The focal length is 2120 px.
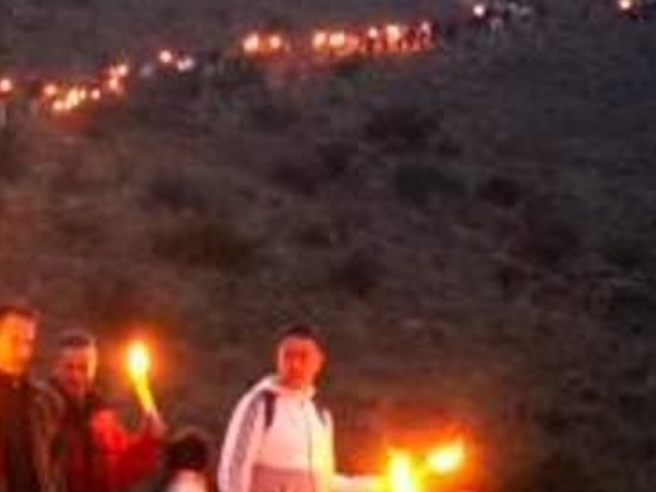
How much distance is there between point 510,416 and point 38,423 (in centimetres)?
2366

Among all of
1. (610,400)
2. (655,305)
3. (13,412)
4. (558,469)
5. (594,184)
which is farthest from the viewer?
(594,184)

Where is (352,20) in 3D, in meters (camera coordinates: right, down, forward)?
(0.86, -8.15, 76.98)

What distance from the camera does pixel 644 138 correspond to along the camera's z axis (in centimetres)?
6090

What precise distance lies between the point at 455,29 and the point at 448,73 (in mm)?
6471

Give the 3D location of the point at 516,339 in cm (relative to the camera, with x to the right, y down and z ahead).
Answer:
(332, 166, 3839)

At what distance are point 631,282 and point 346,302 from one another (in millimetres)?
8924

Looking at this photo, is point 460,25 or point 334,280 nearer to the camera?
point 334,280

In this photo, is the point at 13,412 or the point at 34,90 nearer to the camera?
the point at 13,412

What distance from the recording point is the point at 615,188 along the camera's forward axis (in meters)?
55.2

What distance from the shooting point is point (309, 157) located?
177 ft

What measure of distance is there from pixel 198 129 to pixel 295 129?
120 inches

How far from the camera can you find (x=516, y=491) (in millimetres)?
23801

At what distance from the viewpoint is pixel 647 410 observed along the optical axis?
34649 mm

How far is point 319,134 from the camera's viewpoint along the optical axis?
5769cm

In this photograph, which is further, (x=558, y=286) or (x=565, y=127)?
(x=565, y=127)

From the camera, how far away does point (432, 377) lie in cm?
3460

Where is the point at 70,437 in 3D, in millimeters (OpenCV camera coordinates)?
(-1189, 889, 9765)

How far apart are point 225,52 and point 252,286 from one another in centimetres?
3120

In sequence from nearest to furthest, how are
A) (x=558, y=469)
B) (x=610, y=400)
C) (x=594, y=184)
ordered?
(x=558, y=469)
(x=610, y=400)
(x=594, y=184)

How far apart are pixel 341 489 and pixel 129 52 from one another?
60439 millimetres

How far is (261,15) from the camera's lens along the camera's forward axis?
76.0m

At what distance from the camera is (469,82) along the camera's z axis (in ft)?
217
